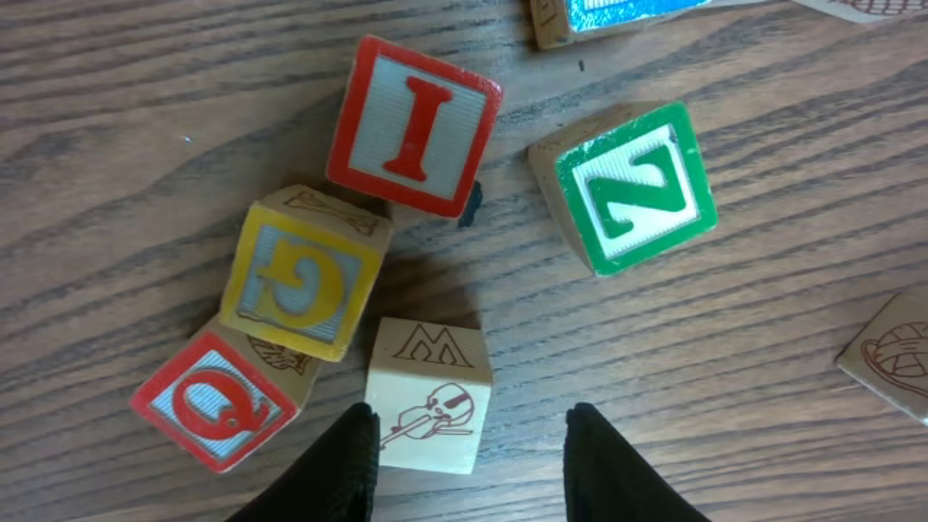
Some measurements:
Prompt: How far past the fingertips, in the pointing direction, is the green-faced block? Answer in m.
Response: 0.027 meters

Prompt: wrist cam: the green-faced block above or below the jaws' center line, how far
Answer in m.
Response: 0.047 meters up

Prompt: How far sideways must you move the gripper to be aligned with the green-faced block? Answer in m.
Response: 0.033 meters to the right

